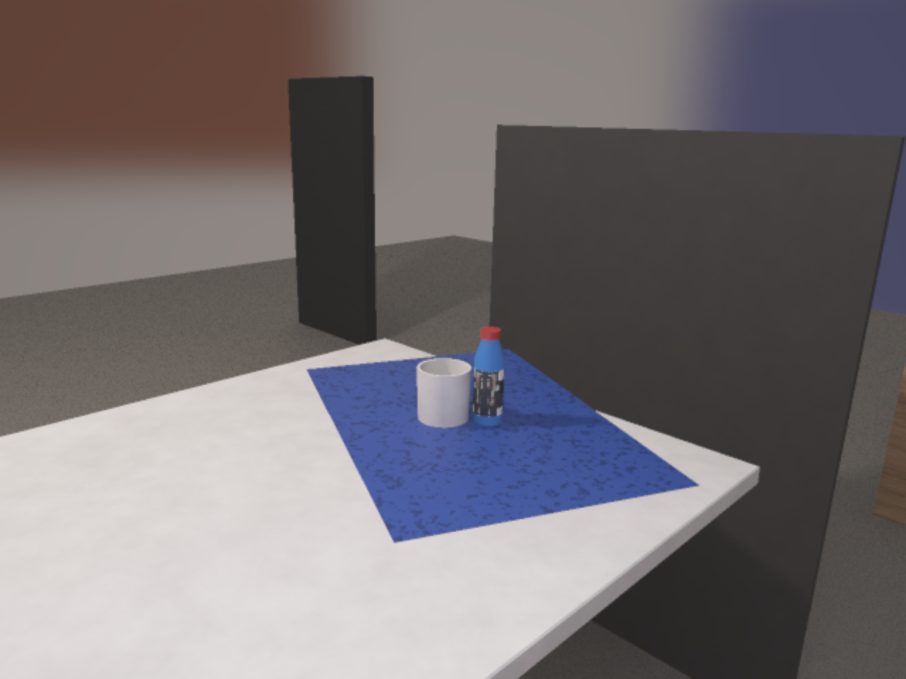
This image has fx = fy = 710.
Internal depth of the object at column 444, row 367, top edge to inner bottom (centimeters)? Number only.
8.0
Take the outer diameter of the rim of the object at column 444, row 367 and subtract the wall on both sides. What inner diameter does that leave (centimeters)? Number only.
7.5
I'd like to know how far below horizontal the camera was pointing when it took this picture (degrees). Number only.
17
